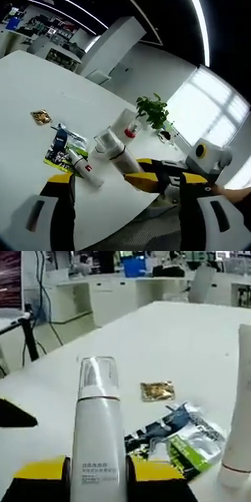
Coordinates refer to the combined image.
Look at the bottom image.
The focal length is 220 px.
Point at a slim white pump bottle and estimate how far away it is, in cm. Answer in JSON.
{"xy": [98, 461], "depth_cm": 10.1}
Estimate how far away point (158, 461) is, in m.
0.23
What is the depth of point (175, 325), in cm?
76.4
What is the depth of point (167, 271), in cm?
246.3
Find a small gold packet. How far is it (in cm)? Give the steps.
Pixel: (158, 390)
Endpoints: (141, 393), (173, 390)
Size in the image = √((173 - 141)² + (393 - 390)²) = 32 px
Actual size ≈ 6.4 cm
Distance = focal length × actual size / size in the image = 220 × 6.4 / 32 = 44.0 cm
